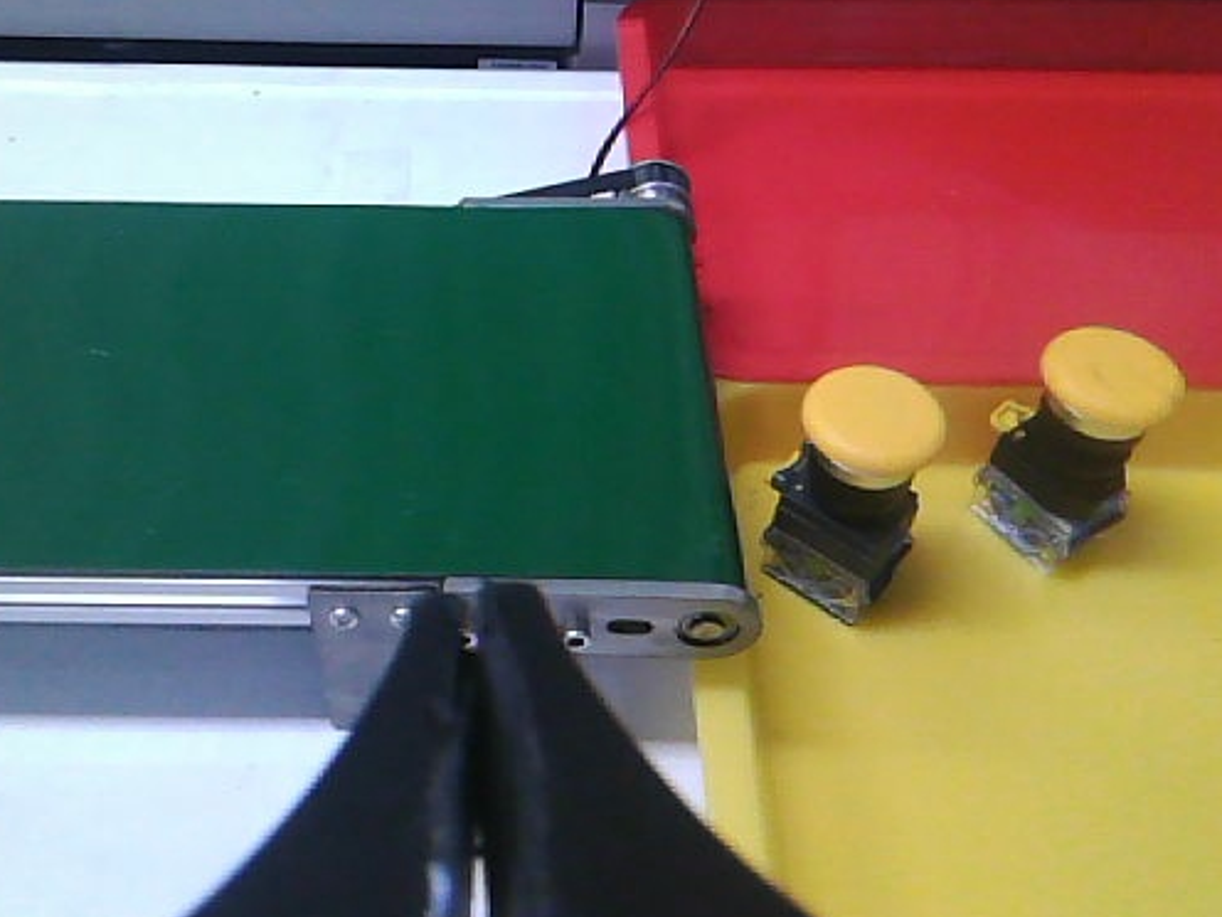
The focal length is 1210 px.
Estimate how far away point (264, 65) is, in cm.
60.9
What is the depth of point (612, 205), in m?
0.41
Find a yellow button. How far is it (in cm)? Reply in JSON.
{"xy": [868, 417], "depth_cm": 33.3}
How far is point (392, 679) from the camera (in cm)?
9.4
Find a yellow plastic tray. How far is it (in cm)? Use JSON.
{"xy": [1006, 775], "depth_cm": 34.1}
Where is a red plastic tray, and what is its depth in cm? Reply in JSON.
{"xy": [939, 178], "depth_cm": 53.2}
